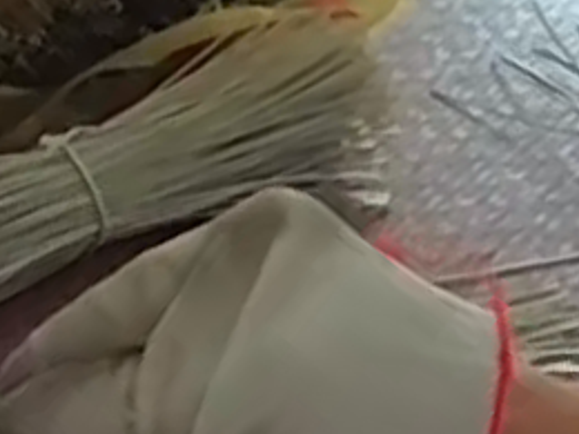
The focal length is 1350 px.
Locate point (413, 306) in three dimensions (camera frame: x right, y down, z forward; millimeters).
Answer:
(26, 19, 294)

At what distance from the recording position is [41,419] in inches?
11.22

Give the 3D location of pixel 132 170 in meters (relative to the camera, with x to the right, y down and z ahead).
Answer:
(-0.058, -0.017, 0.504)

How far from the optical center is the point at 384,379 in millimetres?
287

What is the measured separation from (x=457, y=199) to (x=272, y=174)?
7.7 centimetres

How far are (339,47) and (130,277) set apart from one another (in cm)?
26.3

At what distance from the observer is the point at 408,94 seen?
635 mm

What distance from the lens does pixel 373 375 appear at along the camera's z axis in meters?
0.29

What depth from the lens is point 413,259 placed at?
541 mm

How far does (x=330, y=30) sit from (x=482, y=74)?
12.3cm

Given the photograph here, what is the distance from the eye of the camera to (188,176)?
0.51 m

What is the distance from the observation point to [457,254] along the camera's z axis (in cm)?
53.8

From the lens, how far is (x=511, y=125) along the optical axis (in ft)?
2.00

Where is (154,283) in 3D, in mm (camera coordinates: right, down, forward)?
(-30, 15, 305)

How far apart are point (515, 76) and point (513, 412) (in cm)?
37.8

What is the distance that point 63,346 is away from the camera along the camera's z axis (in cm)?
29.9

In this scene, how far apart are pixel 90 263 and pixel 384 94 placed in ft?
0.58

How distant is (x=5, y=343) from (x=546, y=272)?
0.673ft
